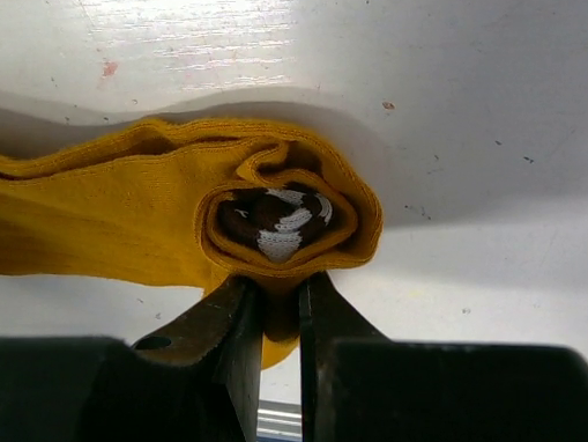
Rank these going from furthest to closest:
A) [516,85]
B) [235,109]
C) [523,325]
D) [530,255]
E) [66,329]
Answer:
[66,329] → [523,325] → [530,255] → [235,109] → [516,85]

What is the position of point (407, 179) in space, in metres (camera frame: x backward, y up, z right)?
(-0.129, 0.012, 0.032)

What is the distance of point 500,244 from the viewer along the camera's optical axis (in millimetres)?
144

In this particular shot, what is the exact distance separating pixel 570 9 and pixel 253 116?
75mm

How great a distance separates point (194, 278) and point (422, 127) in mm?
101

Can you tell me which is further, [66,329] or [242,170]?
[66,329]

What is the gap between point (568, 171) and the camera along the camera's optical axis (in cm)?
11.7

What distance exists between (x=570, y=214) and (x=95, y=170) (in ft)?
0.448

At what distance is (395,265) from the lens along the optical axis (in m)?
0.163

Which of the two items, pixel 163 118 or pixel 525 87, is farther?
pixel 163 118

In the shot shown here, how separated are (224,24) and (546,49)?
2.77 inches

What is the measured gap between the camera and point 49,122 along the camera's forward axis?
137 millimetres

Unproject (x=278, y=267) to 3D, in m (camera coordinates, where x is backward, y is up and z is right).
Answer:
(-0.116, -0.012, -0.004)

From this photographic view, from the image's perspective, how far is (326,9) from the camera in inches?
3.74

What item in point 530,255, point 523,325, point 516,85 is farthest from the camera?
point 523,325

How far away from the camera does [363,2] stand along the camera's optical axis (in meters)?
0.092

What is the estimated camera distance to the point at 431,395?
0.104ft

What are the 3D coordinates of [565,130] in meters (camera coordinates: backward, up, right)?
(-0.107, 0.022, 0.066)

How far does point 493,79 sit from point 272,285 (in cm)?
7.2

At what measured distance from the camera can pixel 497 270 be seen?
0.506 feet

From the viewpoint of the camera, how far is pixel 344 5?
9.3 cm

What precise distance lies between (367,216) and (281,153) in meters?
0.029

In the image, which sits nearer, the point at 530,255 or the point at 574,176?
the point at 574,176
